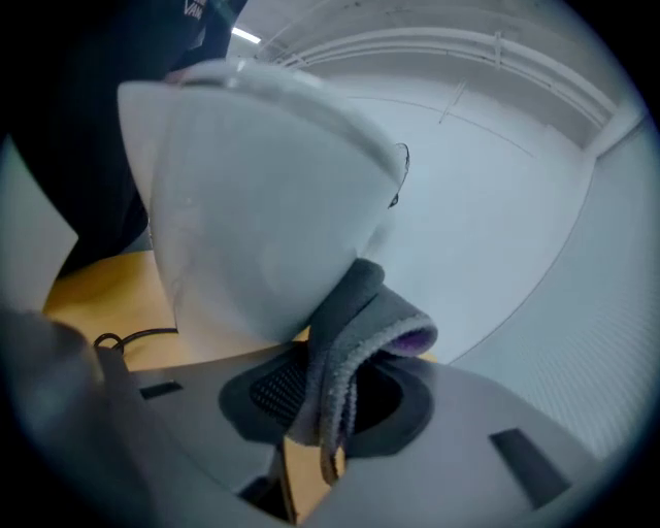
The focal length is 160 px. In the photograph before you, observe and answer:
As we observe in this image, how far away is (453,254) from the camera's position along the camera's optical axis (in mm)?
1065

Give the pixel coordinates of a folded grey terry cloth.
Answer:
[355,331]

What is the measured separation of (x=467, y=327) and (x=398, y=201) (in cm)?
125.4

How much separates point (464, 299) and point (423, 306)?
356 millimetres

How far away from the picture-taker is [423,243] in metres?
1.235

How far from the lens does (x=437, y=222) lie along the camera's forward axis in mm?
1150

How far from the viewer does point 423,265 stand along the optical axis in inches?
48.62

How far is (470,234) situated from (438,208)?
34.2 cm

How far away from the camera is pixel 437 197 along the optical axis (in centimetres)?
113.5

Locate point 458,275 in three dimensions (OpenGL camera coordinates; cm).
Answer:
(101.6, -11.6, -102.8)

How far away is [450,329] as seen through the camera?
1033mm

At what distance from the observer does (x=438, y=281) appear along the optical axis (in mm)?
1139

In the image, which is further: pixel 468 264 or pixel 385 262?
pixel 385 262

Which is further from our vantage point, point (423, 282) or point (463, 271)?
point (423, 282)

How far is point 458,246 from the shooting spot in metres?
1.038

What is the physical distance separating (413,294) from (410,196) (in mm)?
902

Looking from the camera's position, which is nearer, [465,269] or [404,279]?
[465,269]

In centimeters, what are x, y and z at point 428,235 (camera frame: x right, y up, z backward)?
(84.7, 22.2, -120.5)
